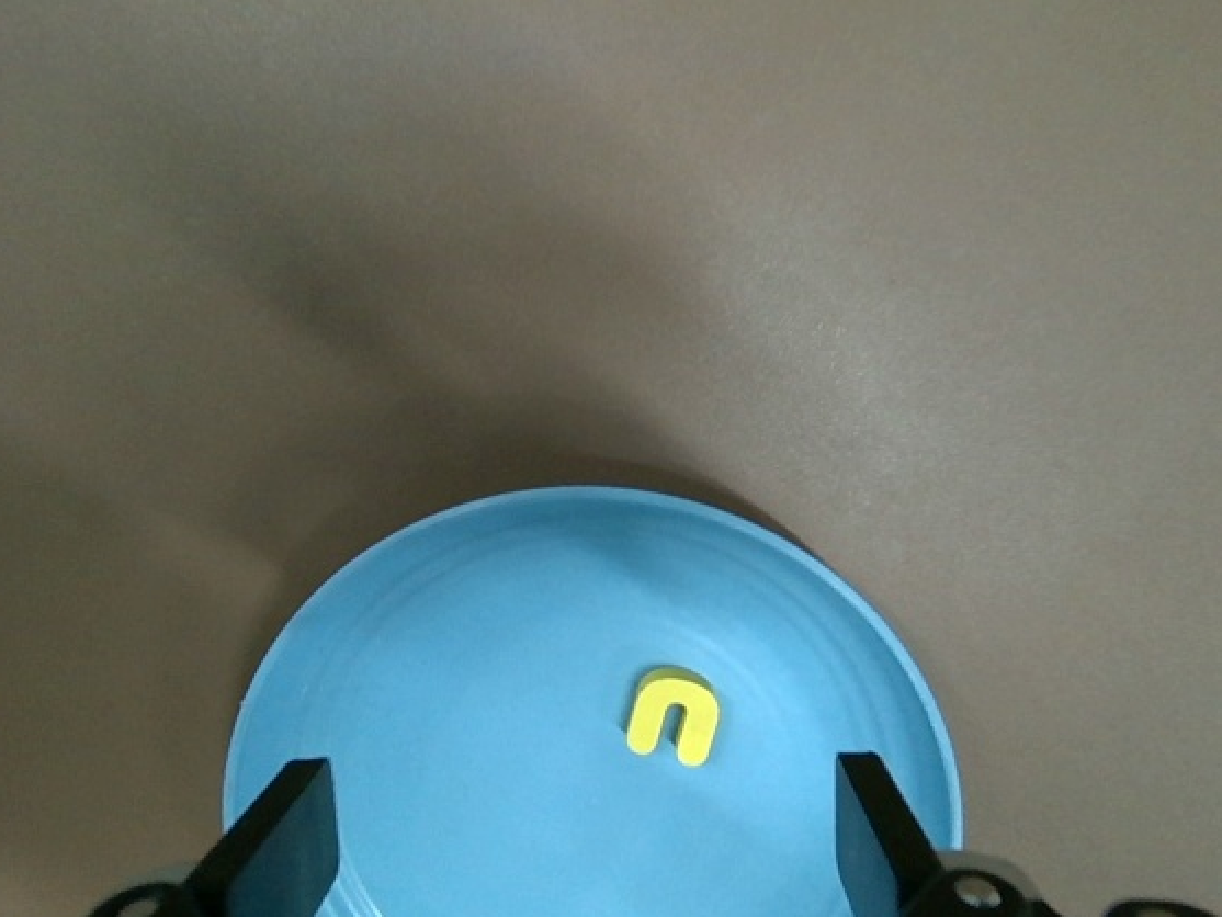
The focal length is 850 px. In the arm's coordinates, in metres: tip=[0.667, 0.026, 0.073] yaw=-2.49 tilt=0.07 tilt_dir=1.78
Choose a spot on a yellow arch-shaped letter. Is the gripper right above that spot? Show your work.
Yellow arch-shaped letter: pixel (670, 685)
Where the gripper would land: (609, 629)
Error right in the picture ~ 0.016 m
Error up in the picture ~ -0.015 m
Picture right, in the arm's axes = (cos(yaw), sin(yaw)) = (cos(-2.49), sin(-2.49)) = (-0.795, -0.606)
Picture up, in the arm's axes = (-sin(yaw), cos(yaw)) = (0.606, -0.795)
Move = error right * picture right + error up * picture up = 0.016 * (-0.795, -0.606) + (-0.015) * (0.606, -0.795) = (-0.022, 0.002) m
New position = tip + move = (0.667, 0.026) + (-0.022, 0.002) = (0.645, 0.028) m
Distance to move = sqrt((-0.022)**2 + 0.002**2) = 0.022 m
Lined up (within 0.02 m)? 0.022 >= 0.02, so no
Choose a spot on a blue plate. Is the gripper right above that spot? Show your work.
Blue plate: pixel (466, 668)
Where the gripper would land: (609, 629)
Error right in the picture ~ -0.040 m
Error up in the picture ~ -0.012 m
Picture right, in the arm's axes = (cos(yaw), sin(yaw)) = (cos(-2.49), sin(-2.49)) = (-0.795, -0.606)
Picture up, in the arm's axes = (-sin(yaw), cos(yaw)) = (0.606, -0.795)
Move = error right * picture right + error up * picture up = -0.040 * (-0.795, -0.606) + (-0.012) * (0.606, -0.795) = (0.025, 0.034) m
New position = tip + move = (0.667, 0.026) + (0.025, 0.034) = (0.692, 0.060) m
Distance to move = sqrt(0.025**2 + 0.034**2) = 0.042 m
Lined up (within 0.02 m)? 0.042 >= 0.02, so no
